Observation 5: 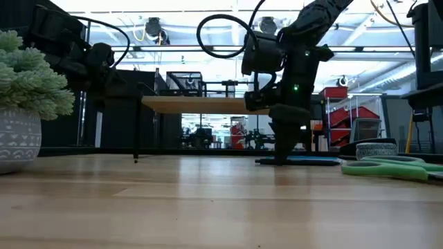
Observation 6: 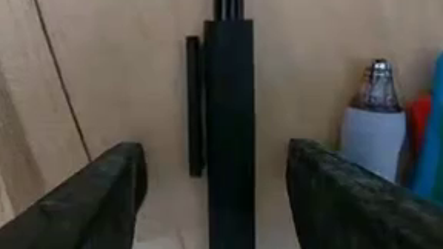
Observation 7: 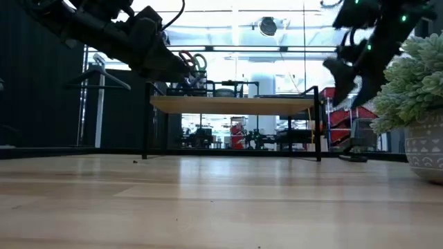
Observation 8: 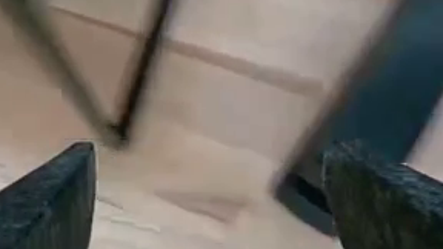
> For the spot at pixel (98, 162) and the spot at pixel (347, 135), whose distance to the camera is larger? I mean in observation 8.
the spot at pixel (98, 162)
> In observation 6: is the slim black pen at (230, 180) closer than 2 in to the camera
nope
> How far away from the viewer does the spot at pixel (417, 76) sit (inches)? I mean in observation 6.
3.7 in
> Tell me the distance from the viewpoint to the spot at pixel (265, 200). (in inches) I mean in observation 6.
3.7 in
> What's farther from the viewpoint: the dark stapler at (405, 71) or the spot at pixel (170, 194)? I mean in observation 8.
the spot at pixel (170, 194)
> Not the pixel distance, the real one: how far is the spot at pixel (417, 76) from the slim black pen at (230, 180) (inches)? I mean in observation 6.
1.5 in
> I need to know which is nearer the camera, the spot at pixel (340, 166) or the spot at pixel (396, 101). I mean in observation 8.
the spot at pixel (340, 166)
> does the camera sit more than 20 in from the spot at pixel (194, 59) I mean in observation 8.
nope
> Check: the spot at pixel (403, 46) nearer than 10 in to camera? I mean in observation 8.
yep
